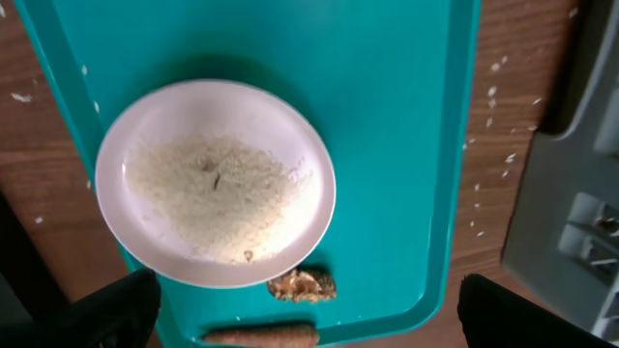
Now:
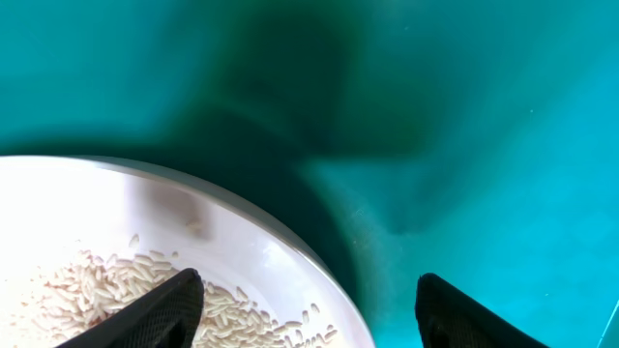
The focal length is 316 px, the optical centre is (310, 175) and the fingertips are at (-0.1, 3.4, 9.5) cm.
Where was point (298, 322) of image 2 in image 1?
[296, 168]
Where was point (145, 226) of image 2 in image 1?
[231, 121]
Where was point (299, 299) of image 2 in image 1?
[297, 154]
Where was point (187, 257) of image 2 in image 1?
[247, 135]
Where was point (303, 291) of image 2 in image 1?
[299, 150]
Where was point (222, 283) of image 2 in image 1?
[262, 148]
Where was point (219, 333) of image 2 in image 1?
[261, 173]
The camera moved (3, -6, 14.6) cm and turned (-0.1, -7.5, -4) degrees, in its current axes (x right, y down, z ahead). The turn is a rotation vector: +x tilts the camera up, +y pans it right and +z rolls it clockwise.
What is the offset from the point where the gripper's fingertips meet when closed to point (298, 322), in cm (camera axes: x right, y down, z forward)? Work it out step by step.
Same point in image 1: (296, 168)
Lens distortion: small
Corrected for the turn = (296, 168) rotated by (0.1, 7.5, 4) degrees = (338, 168)
Disparity in y = 168 - 322 = -154 px
Pixels from centre = 168 - 175 = -7 px
Depth = (focal length * move down - pixels from centre * move ahead) / disparity = (316 * (-6) - (-7) * 14.6) / (-154) = (-1896 - (-102.2)) / (-154) = -1793.8 / (-154) = 11.6 cm
Right of the camera = (x - centre x) * depth / focal length = (298 - 310) * 11.6 / 316 = -0.4 cm
Down from the camera = (y - centre y) * depth / focal length = (322 - 175) * 11.6 / 316 = 5.4 cm
Offset = (right, down, depth) - fingertips = (-0.4, 5.4, 11.6) - (-0.1, 3.4, 9.5) = (-0.3, 2.0, 2.1) cm
Would closing now pinch that exact spot? no
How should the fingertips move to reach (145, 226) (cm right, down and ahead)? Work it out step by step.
Same point in image 1: (231, 121)
Lens distortion: small
Corrected for the turn = (231, 121) rotated by (0.1, 7.5, 4) degrees = (278, 118)
Disparity in x = 278 - 145 = 133 px
Pixels from centre = 278 - 310 = -32 px
Depth = (focal length * move right - pixels from centre * move ahead) / disparity = (316 * 3 - (-32) * 14.6) / 133 = (948 - (-467.2)) / 133 = 1415.2 / 133 = 10.6 cm
Right of the camera = (x - centre x) * depth / focal length = (145 - 310) * 10.6 / 316 = -5.5 cm
Down from the camera = (y - centre y) * depth / focal length = (226 - 175) * 10.6 / 316 = 1.7 cm
Offset = (right, down, depth) - fingertips = (-5.5, 1.7, 10.6) - (-0.1, 3.4, 9.5) = (-5.4, -1.7, 1.1) cm
Would closing now pinch that exact spot? no
